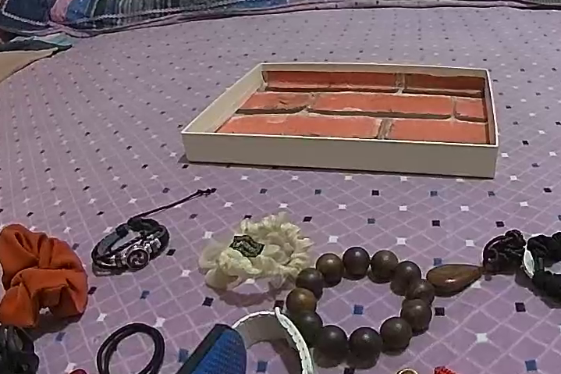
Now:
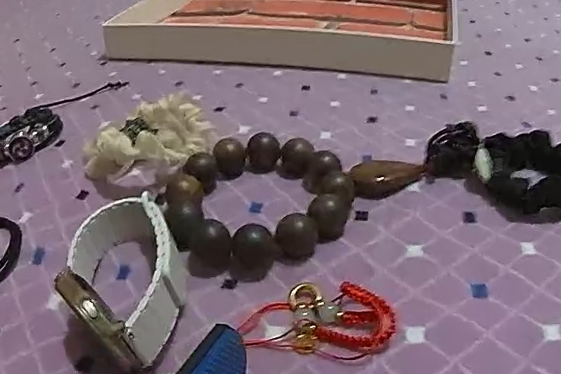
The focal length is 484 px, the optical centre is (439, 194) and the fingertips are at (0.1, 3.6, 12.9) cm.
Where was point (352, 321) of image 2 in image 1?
out of view
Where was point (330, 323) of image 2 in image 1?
out of view
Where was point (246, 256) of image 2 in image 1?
[361, 351]
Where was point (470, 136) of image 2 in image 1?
[518, 240]
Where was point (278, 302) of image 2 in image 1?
out of view
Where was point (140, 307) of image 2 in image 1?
out of view
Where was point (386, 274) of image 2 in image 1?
[464, 357]
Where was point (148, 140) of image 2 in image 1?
[267, 261]
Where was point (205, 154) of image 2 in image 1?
[312, 269]
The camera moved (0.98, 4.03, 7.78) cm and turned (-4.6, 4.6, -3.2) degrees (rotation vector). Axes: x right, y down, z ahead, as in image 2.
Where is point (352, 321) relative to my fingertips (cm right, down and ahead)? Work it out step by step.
In image 1: out of view, so can't triangulate
Estimated depth ≈ 17.5 cm
Right of the camera ≈ -3.3 cm
Down from the camera ≈ 4.8 cm
Offset = (right, down, depth) - fingertips = (-3.3, 4.8, 17.5) - (0.1, 3.6, 12.9) = (-3.4, 1.2, 4.6) cm
Between the fingers? no
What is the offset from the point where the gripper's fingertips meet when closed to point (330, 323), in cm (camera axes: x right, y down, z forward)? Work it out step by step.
In image 1: out of view, so can't triangulate
Estimated depth ≈ 17.7 cm
Right of the camera ≈ -4.2 cm
Down from the camera ≈ 5.0 cm
Offset = (right, down, depth) - fingertips = (-4.2, 5.0, 17.7) - (0.1, 3.6, 12.9) = (-4.3, 1.4, 4.8) cm
Between the fingers? no
